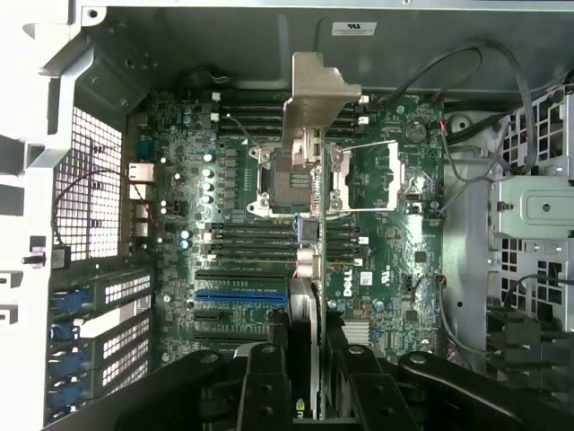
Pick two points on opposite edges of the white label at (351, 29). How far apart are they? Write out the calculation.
Physical size ≈ 3.0 cm
Endpoints: (332, 29), (375, 29)
Size in the image = 375 − 332 = 43 px
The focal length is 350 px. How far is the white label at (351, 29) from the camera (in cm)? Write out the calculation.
Depth = focal length × physical size / size in the image = 350 × 3.0 / 43 = 24.4 cm
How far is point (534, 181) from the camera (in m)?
0.267
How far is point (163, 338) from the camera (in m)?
0.352
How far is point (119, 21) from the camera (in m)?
0.228
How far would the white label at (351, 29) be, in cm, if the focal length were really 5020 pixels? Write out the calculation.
Depth = focal length × physical size / size in the image = 5020 × 3.0 / 43 = 350.2 cm
